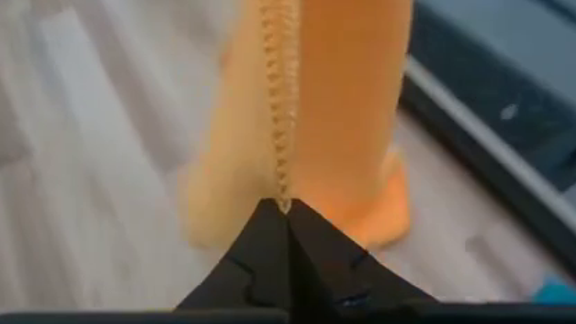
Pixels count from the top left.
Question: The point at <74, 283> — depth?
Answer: 33.1 cm.

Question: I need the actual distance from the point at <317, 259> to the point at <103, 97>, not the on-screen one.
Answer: 40.7 cm.

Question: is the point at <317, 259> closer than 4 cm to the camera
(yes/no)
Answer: No.

